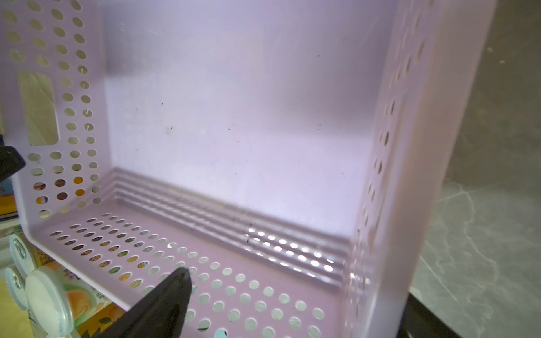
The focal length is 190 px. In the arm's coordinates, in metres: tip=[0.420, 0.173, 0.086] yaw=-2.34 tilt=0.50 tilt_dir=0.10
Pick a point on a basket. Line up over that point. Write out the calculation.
Basket: at (234, 137)
Going straight down, the gripper lands at: (310, 219)
Gap right in the image ≈ -0.075 m
Gap up in the image ≈ 0.066 m
Image right, in the arm's axes = (cos(yaw), sin(yaw)) = (cos(-2.34), sin(-2.34)) = (-0.696, -0.718)
Image up, in the arm's axes = (-sin(yaw), cos(yaw)) = (0.718, -0.696)
Move = gap right × image right + gap up × image up = -0.075 × (-0.696, -0.718) + 0.066 × (0.718, -0.696) = (0.100, 0.008) m
Target = tip + move = (0.420, 0.173) + (0.100, 0.008) = (0.520, 0.181) m
Length of the move = √(0.100² + 0.008²) = 0.100 m
Lined up before the move (within 0.02 m)? 0.100 ≥ 0.02, so no
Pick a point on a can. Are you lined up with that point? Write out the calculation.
Can: at (64, 300)
Going straight down, the gripper lands at: (310, 219)
Gap right in the image ≈ -0.241 m
Gap up in the image ≈ -0.094 m
Image right, in the arm's axes = (cos(yaw), sin(yaw)) = (cos(-2.34), sin(-2.34)) = (-0.696, -0.718)
Image up, in the arm's axes = (-sin(yaw), cos(yaw)) = (0.718, -0.696)
Move = gap right × image right + gap up × image up = -0.241 × (-0.696, -0.718) + (-0.094) × (0.718, -0.696) = (0.100, 0.238) m
Target = tip + move = (0.420, 0.173) + (0.100, 0.238) = (0.520, 0.411) m
Length of the move = √(0.100² + 0.238²) = 0.258 m
Lined up (within 0.02 m)? 0.258 ≥ 0.02, so no
